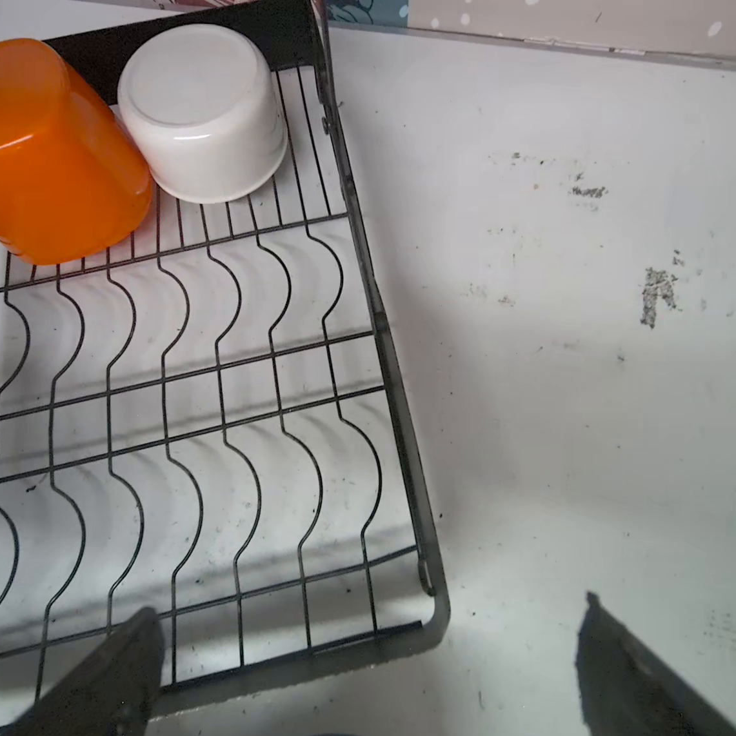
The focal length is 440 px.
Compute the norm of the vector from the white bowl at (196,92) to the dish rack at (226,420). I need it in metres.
Best guess: 0.20 metres.
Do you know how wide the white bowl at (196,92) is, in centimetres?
Probably around 9 centimetres.
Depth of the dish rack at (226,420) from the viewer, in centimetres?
Around 27 centimetres.
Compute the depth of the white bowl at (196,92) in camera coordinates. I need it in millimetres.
Depth: 277 millimetres.
